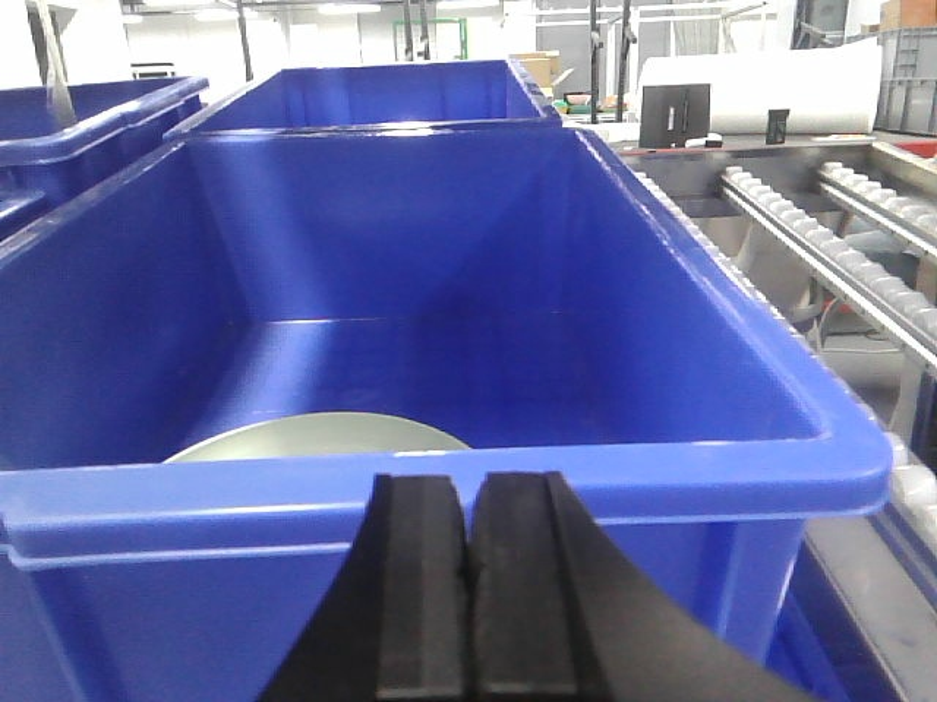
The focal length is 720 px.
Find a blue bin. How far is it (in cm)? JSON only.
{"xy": [460, 94], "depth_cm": 107.4}
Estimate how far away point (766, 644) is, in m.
0.23
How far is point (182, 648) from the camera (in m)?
0.22
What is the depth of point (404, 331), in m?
0.63
